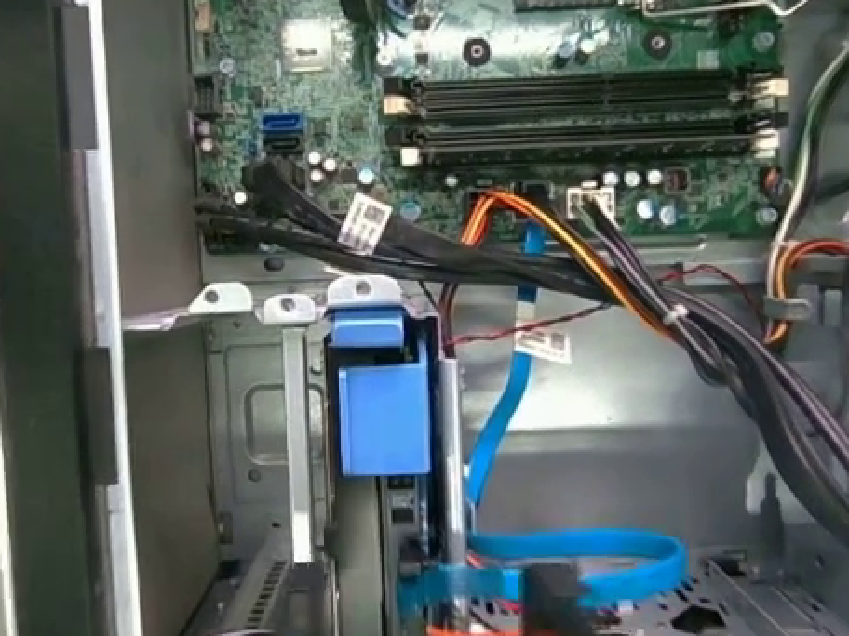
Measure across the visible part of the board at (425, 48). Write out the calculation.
Physical span ≈ 24.4 cm
Opposite edges: (192, 48), (779, 48)
Apparent span = 779 - 192 = 587 px
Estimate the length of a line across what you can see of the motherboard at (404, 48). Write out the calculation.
Physical span ≈ 24.4 cm
Opposite edges: (192, 48), (779, 48)
Apparent span = 779 - 192 = 587 px
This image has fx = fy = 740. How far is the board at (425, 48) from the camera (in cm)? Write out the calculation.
Distance from the camera = focal length · physical span / apparent span = 740 · 24.4 / 587 = 30.8 cm
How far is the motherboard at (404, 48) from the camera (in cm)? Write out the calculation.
Distance from the camera = focal length · physical span / apparent span = 740 · 24.4 / 587 = 30.8 cm
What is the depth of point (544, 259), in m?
0.265
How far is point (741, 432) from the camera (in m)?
0.330
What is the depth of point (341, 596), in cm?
18.4
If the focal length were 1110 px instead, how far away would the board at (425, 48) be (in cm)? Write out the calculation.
Distance from the camera = focal length · physical span / apparent span = 1110 · 24.4 / 587 = 46.1 cm
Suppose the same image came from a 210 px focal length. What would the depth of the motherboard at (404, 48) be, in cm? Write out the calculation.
Distance from the camera = focal length · physical span / apparent span = 210 · 24.4 / 587 = 8.7 cm
